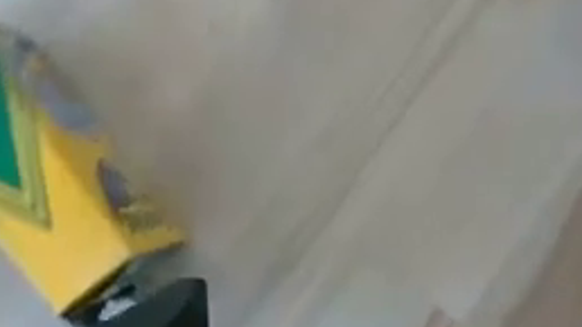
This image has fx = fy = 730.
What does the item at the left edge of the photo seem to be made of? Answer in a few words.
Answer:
Thin cardboard, it seems
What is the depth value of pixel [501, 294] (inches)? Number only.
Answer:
11
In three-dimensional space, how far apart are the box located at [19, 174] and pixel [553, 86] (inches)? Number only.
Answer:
8
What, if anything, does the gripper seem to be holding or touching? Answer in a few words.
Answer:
Perhaps a yellow box; contact is unclear
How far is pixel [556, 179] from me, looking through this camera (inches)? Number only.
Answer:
11
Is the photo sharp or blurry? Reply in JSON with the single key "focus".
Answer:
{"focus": "blurry"}
